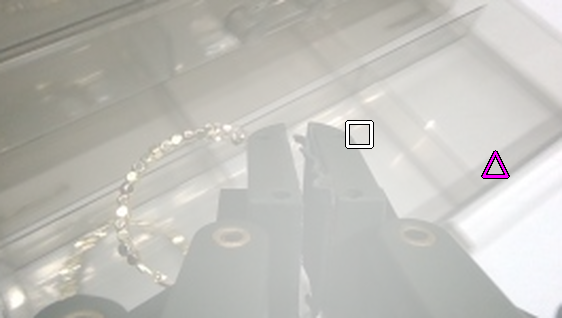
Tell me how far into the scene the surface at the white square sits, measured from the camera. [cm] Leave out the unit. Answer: 19.1
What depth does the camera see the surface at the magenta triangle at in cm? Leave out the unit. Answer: 19.2
